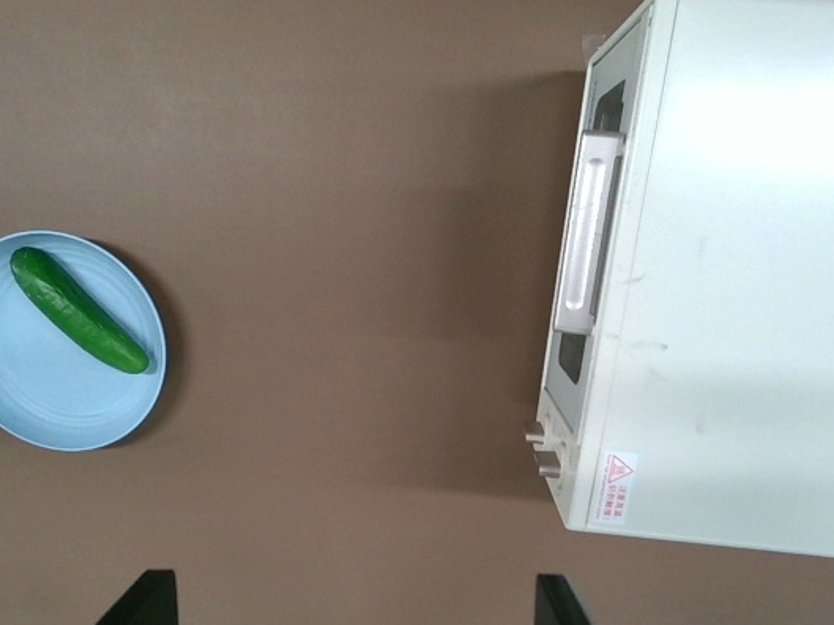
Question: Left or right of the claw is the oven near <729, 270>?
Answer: Right.

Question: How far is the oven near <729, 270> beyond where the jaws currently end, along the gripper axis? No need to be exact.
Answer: About 25 cm.

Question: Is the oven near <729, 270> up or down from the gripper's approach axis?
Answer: Up.

